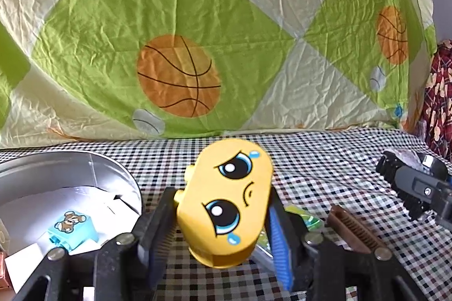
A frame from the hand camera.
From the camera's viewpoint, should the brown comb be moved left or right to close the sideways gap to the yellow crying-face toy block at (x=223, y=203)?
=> left
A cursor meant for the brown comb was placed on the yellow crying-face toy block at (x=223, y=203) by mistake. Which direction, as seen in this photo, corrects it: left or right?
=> right
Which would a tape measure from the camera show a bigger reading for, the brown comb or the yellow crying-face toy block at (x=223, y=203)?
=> the brown comb
